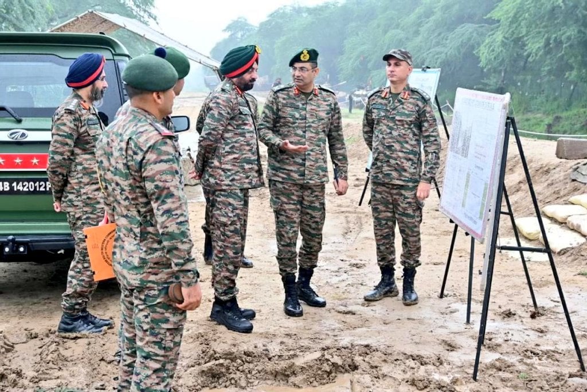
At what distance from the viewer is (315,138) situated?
499cm

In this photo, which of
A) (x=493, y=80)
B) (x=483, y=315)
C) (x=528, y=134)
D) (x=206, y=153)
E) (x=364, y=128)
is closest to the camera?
(x=483, y=315)

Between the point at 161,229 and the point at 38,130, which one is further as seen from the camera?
the point at 38,130

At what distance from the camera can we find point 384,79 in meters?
33.5

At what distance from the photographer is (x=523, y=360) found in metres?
4.15

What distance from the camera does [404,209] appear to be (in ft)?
16.9

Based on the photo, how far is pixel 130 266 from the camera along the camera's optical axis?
279cm

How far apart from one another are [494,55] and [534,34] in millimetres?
2570

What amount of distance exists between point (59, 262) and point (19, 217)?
1.77 meters

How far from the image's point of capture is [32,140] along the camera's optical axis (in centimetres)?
482

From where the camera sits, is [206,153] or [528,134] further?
[528,134]

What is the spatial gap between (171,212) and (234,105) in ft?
6.64

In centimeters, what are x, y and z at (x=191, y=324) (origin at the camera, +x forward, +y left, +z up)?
(479, 73, -93)

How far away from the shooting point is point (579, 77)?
70.0 feet

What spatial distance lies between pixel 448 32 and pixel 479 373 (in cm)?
2785

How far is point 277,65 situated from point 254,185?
52293 millimetres

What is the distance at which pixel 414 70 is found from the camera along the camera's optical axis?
29.3 ft

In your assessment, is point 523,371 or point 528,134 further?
point 528,134

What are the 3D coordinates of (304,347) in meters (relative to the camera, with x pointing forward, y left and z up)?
(4.38, -0.07, -1.00)

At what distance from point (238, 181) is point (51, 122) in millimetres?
1476

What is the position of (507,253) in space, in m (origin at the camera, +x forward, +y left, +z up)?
(6.88, -2.22, -0.60)

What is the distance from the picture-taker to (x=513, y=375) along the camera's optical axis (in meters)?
3.96

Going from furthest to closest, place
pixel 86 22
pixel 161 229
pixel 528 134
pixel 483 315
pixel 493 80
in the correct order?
pixel 493 80 → pixel 528 134 → pixel 86 22 → pixel 483 315 → pixel 161 229
